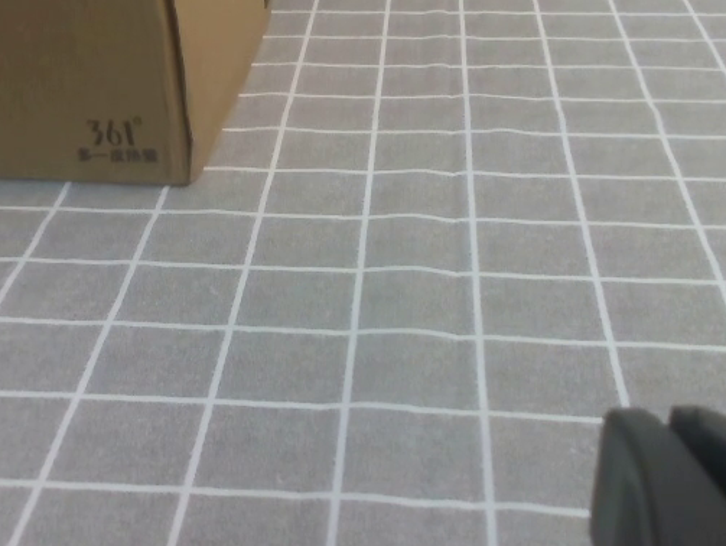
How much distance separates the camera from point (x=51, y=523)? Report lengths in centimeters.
Depth: 26.5 cm.
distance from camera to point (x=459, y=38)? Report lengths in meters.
It's about 0.553 m away.
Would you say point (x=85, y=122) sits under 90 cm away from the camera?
yep
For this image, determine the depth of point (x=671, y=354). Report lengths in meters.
0.328 m.
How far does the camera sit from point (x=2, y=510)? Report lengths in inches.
Roughly 10.6 in.
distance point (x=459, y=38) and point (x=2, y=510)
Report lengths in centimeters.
They're about 39.9 cm apart.
